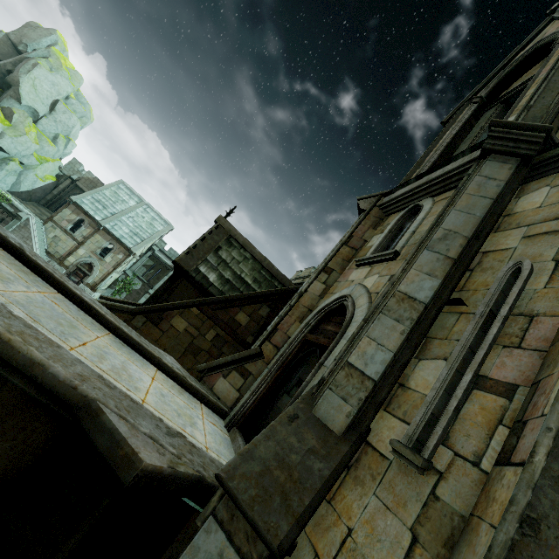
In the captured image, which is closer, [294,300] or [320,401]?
[320,401]

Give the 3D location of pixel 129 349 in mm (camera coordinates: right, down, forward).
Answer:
(-3274, 1537, 6109)

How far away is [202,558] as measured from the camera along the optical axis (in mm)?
2898

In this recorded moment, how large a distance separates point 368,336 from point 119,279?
125ft

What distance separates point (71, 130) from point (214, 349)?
38826mm

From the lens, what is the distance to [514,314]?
3.51 meters

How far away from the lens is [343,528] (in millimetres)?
3215

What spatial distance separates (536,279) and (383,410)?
2.65 m

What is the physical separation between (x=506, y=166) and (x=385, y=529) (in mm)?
5916

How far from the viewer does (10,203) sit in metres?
27.0

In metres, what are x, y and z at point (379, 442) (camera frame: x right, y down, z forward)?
(1.31, 2.14, 3.67)

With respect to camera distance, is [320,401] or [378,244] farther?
[378,244]

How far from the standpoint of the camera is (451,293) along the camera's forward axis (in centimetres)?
430

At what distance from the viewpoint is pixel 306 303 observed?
7746mm

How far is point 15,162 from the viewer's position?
29609 mm

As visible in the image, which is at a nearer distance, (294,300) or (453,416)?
(453,416)

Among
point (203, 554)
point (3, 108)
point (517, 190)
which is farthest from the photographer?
point (3, 108)

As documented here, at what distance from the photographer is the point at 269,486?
2967mm

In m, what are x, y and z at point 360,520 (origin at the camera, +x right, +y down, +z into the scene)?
(0.91, 2.71, 3.14)

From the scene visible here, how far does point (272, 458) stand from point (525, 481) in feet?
7.56

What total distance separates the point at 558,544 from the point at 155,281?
132ft

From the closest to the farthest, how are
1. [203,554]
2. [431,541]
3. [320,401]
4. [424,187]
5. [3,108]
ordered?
[431,541] → [203,554] → [320,401] → [424,187] → [3,108]

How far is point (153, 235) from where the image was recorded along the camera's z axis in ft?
115
